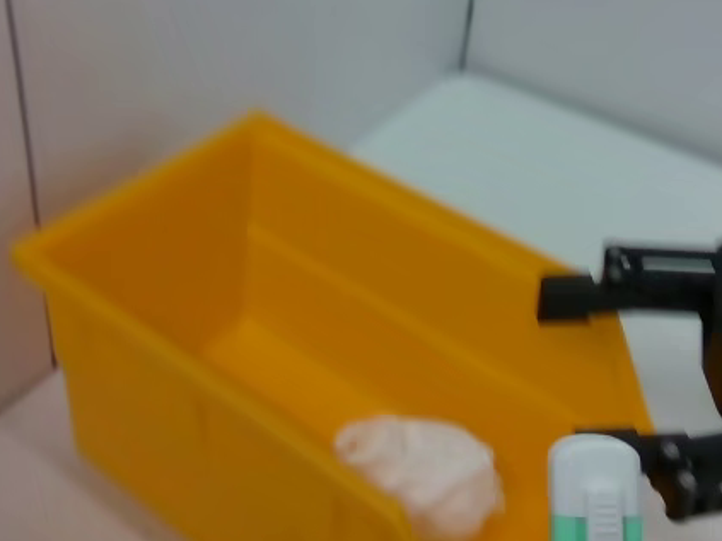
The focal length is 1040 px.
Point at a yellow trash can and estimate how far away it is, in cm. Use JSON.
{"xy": [256, 297], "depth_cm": 51.8}
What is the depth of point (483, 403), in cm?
44.6
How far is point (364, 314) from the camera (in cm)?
47.3
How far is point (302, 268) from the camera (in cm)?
48.8
